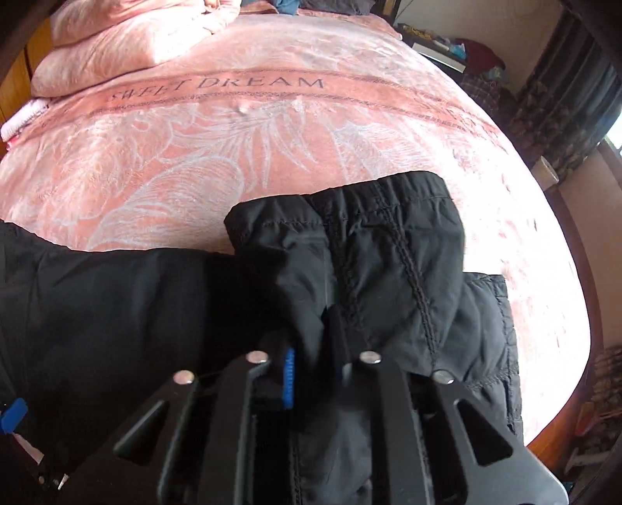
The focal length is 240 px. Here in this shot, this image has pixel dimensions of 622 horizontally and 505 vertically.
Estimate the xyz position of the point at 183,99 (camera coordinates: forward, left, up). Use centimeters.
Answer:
(25.3, 18.9, 22.9)

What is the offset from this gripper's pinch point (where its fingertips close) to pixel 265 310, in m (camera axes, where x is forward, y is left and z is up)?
(0.007, 0.030, 0.005)

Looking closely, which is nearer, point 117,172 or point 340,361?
point 340,361

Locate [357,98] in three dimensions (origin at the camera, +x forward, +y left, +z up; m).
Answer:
(0.300, -0.065, 0.238)

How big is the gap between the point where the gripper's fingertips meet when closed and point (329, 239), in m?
0.047

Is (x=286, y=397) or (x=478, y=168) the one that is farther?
(x=478, y=168)

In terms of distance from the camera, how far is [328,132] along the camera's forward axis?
246 millimetres

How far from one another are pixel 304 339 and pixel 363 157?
0.205 metres

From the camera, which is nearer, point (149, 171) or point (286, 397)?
point (286, 397)

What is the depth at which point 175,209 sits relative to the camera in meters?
0.177

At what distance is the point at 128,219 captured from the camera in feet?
0.544

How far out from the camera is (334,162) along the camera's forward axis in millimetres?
225

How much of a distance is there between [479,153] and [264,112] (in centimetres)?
35.3

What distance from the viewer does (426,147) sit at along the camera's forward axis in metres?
0.272

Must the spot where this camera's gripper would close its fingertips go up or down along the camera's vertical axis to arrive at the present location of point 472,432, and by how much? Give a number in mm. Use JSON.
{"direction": "down", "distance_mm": 18}

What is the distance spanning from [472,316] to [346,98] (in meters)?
0.321

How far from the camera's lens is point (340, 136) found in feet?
0.808

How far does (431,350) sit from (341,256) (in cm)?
7.7

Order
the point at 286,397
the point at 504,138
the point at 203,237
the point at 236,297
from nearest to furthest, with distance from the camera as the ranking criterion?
the point at 286,397
the point at 236,297
the point at 203,237
the point at 504,138

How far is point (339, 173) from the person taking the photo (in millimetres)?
220

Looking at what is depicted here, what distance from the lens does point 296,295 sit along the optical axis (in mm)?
109

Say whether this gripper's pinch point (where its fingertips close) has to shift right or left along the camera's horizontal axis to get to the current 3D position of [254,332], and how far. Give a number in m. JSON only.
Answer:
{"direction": "left", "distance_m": 0.036}

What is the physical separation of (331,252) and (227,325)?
74 millimetres

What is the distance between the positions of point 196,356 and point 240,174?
0.157 m

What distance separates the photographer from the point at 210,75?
0.961ft

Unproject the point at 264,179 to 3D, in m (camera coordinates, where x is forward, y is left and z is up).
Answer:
(0.203, 0.044, 0.069)

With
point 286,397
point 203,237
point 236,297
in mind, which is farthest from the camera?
point 203,237
